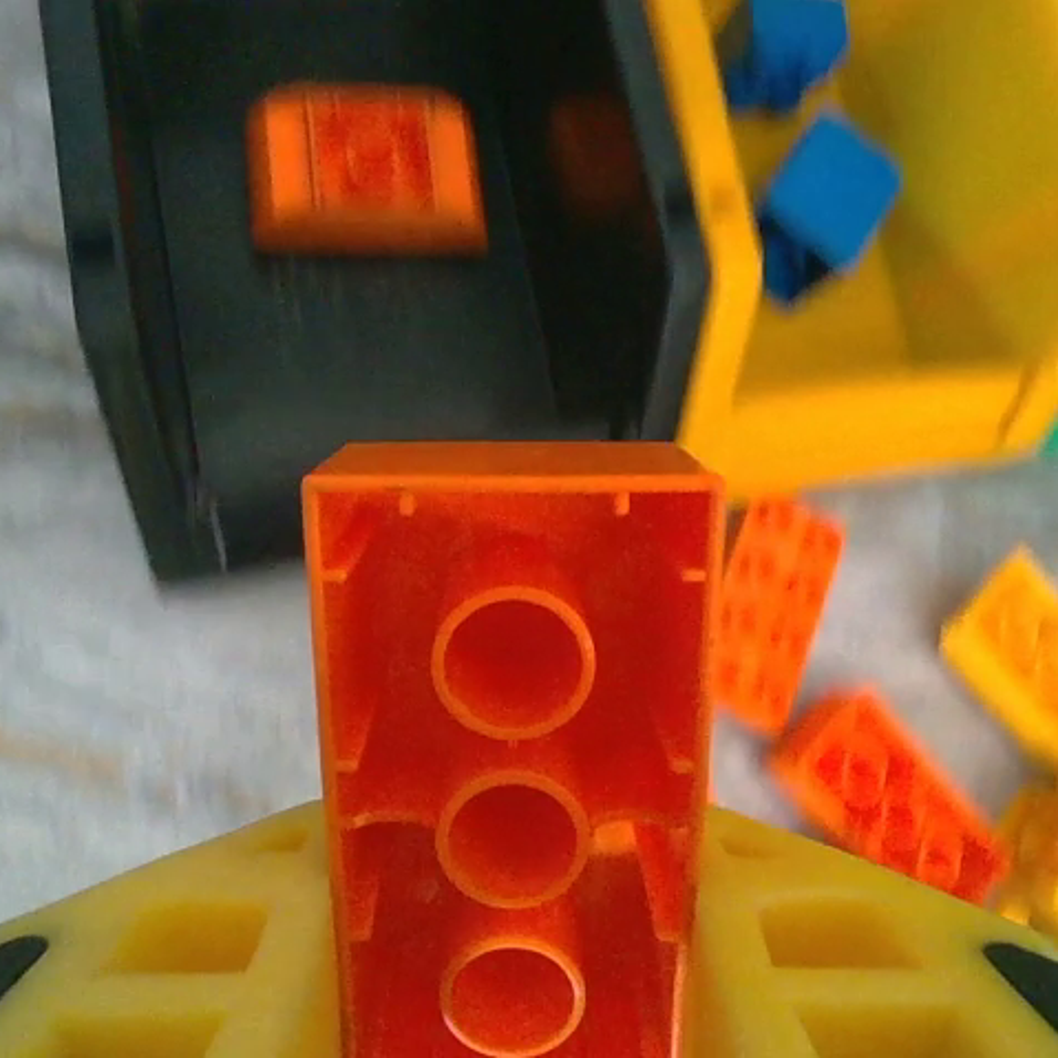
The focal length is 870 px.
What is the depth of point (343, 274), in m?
0.238
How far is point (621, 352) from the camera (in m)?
0.201
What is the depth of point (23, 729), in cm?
20.4
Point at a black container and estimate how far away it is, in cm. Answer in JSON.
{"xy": [239, 363], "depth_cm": 22.7}
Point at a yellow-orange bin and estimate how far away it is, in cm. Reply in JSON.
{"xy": [946, 352], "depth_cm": 26.2}
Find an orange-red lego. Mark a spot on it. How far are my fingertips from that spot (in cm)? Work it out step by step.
Where the fingertips would meet: pixel (511, 855), depth ~ 9.3 cm
Orange-red lego: pixel (515, 595), depth ~ 6.7 cm
Forward = object depth - fingertip depth = 6.7 - 9.3 = -2.6 cm
Right of the fingertips ~ 0.0 cm
Down from the fingertips ~ -3.0 cm
Distance = sqrt(forward**2 + right**2 + down**2) = sqrt((-2.6)**2 + 0.0**2 + (-3.0)**2) = 4.0 cm
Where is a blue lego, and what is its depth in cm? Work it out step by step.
Location: (829, 197)
Edge pixels: (772, 182), (864, 246)
Size in the image = sqrt((864 - 772)**2 + (246 - 182)**2) = 112 px
Physical size ~ 3.2 cm
Depth = focal length * physical size / size in the image = 870 * 3.2 / 112 = 24.9 cm
